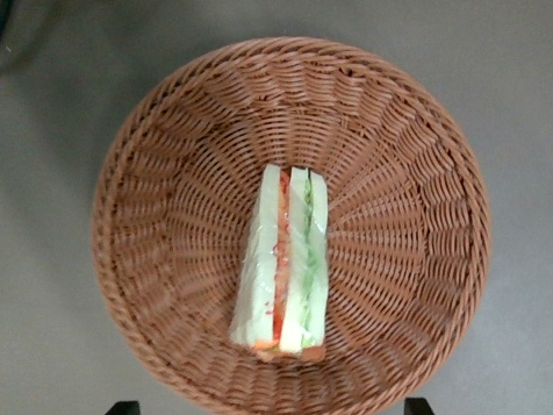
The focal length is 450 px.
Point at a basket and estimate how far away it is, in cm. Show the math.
Position in the image: (178, 145)
Edges: (92, 234), (489, 234)
Size in the image = 489 - 92 = 397 px
Actual size ≈ 28.8 cm
Depth = focal length × actual size / size in the image = 450 × 28.8 / 397 = 32.6 cm
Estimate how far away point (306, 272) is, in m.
0.296
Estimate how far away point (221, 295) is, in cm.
37.4
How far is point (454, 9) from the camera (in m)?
0.351
